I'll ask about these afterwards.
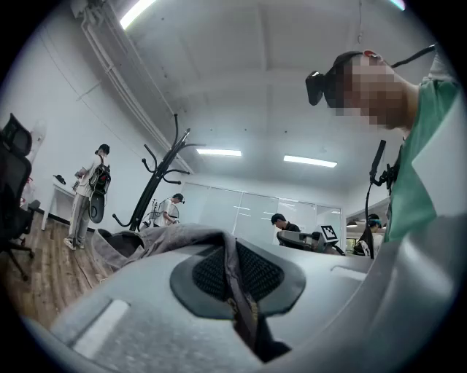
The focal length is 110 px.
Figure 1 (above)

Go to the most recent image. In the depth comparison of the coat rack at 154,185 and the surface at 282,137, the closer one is the coat rack at 154,185.
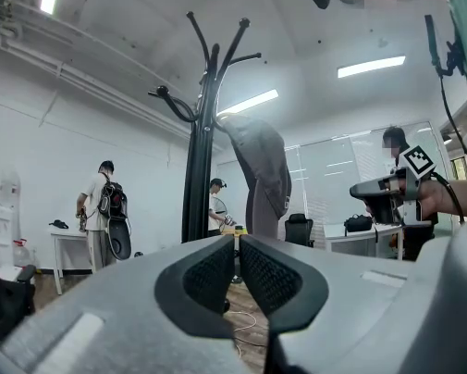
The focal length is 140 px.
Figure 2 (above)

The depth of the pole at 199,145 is 0.30 metres.
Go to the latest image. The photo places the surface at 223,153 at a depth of 4.03 metres.
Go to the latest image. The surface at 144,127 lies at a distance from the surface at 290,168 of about 3.32 metres.
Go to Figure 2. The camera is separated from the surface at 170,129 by 2.66 metres.
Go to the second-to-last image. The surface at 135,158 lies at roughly 2.34 metres from the camera.
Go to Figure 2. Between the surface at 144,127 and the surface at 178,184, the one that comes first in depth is the surface at 144,127.
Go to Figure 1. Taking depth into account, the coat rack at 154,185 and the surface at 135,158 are 2.90 metres apart.
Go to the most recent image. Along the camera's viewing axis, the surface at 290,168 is 2.96 metres out.
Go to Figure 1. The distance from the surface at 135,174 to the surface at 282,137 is 4.19 metres.
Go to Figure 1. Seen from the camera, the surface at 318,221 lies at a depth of 2.72 metres.
